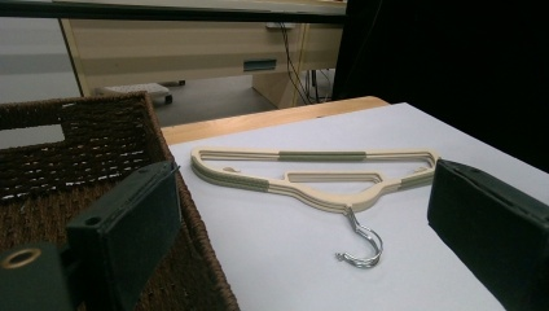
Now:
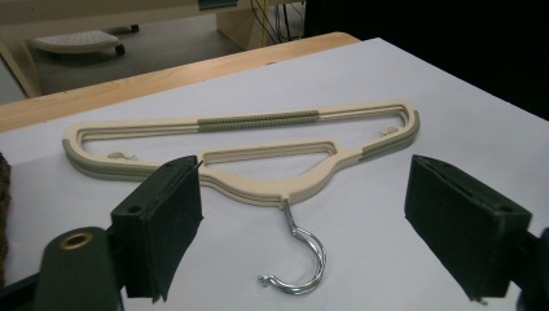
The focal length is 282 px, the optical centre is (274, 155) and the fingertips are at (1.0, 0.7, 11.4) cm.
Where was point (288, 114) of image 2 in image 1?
[343, 152]
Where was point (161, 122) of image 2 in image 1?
[253, 151]
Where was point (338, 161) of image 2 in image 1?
[384, 186]
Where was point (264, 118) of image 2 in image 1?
[326, 154]
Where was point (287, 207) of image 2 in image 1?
[351, 213]
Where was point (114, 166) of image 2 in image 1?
[229, 176]
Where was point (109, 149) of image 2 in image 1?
[220, 165]
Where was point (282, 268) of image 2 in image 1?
[351, 251]
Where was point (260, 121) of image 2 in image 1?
[323, 155]
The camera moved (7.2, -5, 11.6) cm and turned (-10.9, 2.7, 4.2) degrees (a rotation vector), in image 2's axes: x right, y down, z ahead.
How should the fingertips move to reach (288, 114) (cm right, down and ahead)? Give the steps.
In image 1: (343, 152)
Lens distortion: small
With the camera's turn undone = (343, 152) rotated by (10.9, -2.7, -4.2) degrees = (328, 93)
Disparity in x = 328 - 288 = 40 px
Pixels from centre = 328 - 274 = 54 px
Depth = (focal length · move right - pixels from centre · move ahead) / disparity = (282 · 7.2 - 54 · 11.6) / 40 = (2030.4 - 626.4) / 40 = 1404 / 40 = 35.1 cm
Right of the camera = (x - centre x) · depth / focal length = (288 - 274) · 35.1 / 282 = 1.7 cm
Down from the camera = (y - centre y) · depth / focal length = (114 - 155) · 35.1 / 282 = -5.1 cm
From the fingertips = (right, down, depth) - fingertips = (1.7, -5.1, 35.1) - (1.0, 0.7, 11.4) = (0.7, -5.8, 23.7) cm
Between the fingers? no
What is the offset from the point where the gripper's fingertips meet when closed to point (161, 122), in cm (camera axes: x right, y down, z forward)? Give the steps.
In image 1: (253, 151)
Lens distortion: small
With the camera's turn undone = (253, 151) rotated by (10.9, -2.7, -4.2) degrees = (237, 99)
Disparity in x = 237 - 161 = 76 px
Pixels from centre = 237 - 274 = -37 px
Depth = (focal length · move right - pixels from centre · move ahead) / disparity = (282 · 7.2 - (-37) · 11.6) / 76 = (2030.4 - (-429.2)) / 76 = 2459.6 / 76 = 32.4 cm
Right of the camera = (x - centre x) · depth / focal length = (161 - 274) · 32.4 / 282 = -13.0 cm
Down from the camera = (y - centre y) · depth / focal length = (122 - 155) · 32.4 / 282 = -3.8 cm
From the fingertips = (right, down, depth) - fingertips = (-13.0, -3.8, 32.4) - (1.0, 0.7, 11.4) = (-14.0, -4.5, 21.0) cm
Between the fingers? no
